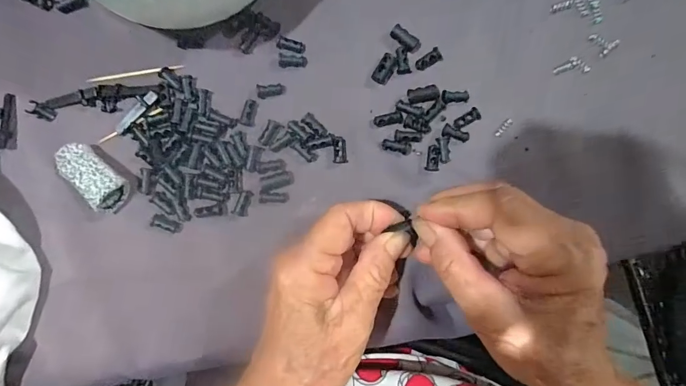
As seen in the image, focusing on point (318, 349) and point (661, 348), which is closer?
point (318, 349)

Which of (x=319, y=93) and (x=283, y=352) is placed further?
(x=319, y=93)

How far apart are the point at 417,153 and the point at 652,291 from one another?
364 mm

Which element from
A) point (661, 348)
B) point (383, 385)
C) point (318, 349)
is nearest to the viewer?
point (318, 349)

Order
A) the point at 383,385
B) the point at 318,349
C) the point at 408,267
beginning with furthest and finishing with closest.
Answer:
1. the point at 383,385
2. the point at 408,267
3. the point at 318,349

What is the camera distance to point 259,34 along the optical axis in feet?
0.809

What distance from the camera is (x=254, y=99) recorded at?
24.8 cm

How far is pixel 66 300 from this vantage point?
0.248 metres

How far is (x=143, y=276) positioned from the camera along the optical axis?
0.248 metres

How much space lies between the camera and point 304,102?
0.818 feet

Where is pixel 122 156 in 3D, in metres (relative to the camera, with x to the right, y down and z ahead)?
(-0.142, -0.023, 0.247)

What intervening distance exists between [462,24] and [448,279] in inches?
6.63

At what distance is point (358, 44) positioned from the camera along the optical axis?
9.81 inches

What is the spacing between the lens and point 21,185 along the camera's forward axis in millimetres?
246

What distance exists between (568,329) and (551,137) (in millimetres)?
134

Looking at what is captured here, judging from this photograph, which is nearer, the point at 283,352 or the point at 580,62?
the point at 283,352

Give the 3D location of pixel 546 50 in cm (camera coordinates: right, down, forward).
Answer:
(13.2, -9.3, 24.8)

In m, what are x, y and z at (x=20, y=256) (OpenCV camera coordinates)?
(-0.201, 0.039, 0.238)

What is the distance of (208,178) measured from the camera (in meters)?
0.243

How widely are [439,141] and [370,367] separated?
175mm

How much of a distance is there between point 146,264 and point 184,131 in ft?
0.294

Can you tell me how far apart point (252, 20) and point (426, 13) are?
0.114 metres

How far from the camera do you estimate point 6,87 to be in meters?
0.243
